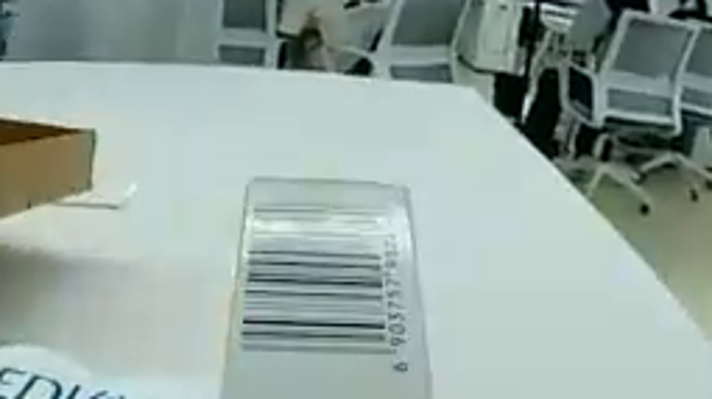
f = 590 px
Compared to 2 inches, is the barcode wider? no
Give the depth of the barcode relative to the camera. Tell me briefly. Its depth is about 3.5 inches.
